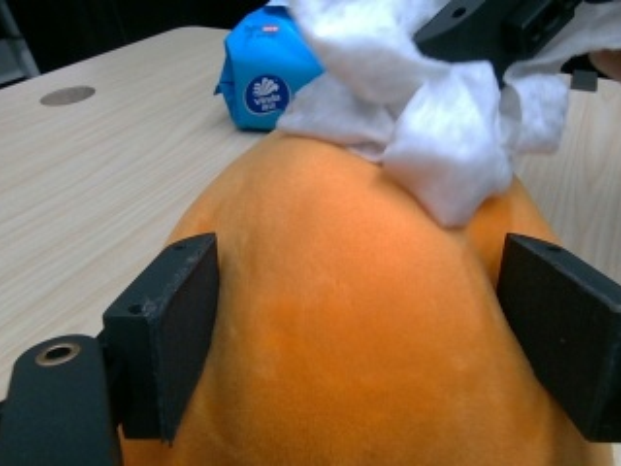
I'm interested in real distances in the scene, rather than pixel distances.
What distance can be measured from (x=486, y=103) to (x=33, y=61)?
82.57 inches

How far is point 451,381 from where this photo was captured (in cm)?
7.2

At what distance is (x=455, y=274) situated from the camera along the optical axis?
0.078 m

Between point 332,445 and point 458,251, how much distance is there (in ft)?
0.139

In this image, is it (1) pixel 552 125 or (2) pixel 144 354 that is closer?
(2) pixel 144 354

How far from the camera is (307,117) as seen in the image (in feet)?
0.317

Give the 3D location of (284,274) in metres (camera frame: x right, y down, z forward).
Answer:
(-0.005, 0.008, 0.081)

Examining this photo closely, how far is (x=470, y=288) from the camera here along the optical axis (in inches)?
3.10

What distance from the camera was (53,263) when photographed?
0.744ft

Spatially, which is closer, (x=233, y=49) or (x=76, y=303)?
(x=76, y=303)

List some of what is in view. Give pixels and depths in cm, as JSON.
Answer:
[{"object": "wipe", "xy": [435, 125], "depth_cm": 9.2}]

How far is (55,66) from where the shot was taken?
66.65 inches

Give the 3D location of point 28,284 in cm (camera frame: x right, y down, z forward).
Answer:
(-14.3, 2.6, 21.6)

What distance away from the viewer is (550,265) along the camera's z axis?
0.075m

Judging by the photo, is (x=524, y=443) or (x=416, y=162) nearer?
(x=524, y=443)

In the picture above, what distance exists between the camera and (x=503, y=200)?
0.303ft

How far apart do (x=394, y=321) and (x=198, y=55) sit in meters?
0.498

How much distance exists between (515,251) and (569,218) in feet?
0.597
